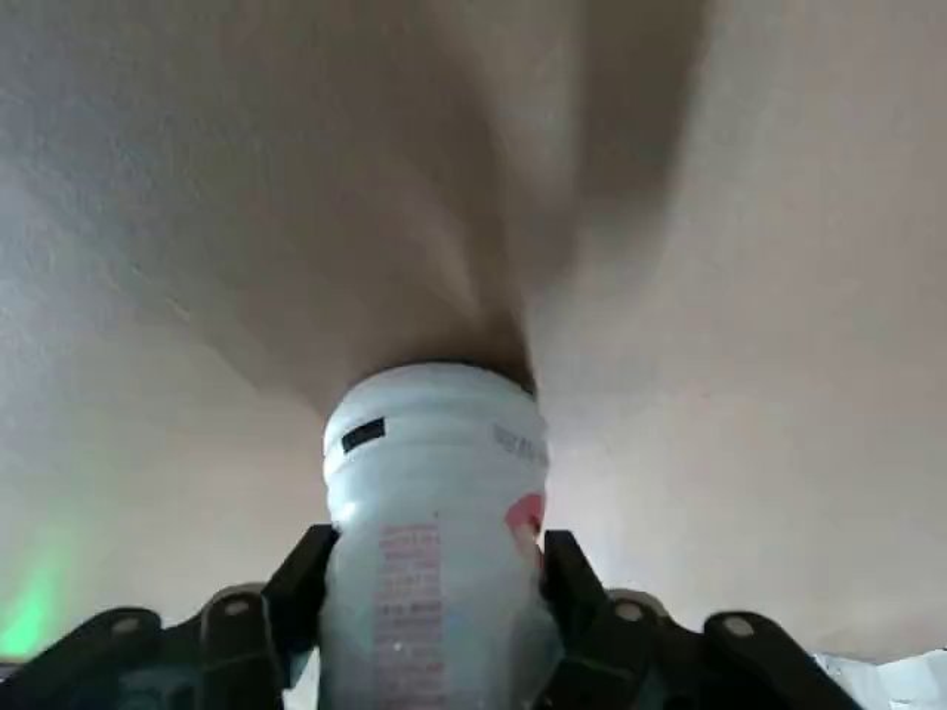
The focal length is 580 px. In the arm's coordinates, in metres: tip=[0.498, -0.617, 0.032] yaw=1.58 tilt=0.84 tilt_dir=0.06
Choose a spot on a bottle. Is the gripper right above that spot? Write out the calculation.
Bottle: at (438, 548)
Spot straight below the gripper: (442, 429)
Error right in the image: about 0.000 m
Error up in the image: about 0.042 m, ignoring height (the point only appears below the landing spot because of the viewpoint)
Image right, in the arm's axes = (cos(yaw), sin(yaw)) = (cos(1.58), sin(1.58)) = (-0.009, 1.000)
Image up, in the arm's axes = (-sin(yaw), cos(yaw)) = (-1.000, -0.009)
Move = error right * image right + error up * image up = 0.000 * (-0.009, 1.000) + 0.042 * (-1.000, -0.009) = (-0.042, 0.000) m
Target = tip + move = (0.498, -0.617) + (-0.042, 0.000) = (0.456, -0.617) m
Distance to move = sqrt((-0.042)^2 + 0.000^2) = 0.042 m
Lined up (within 0.02 m)? 0.042 >= 0.02, so no
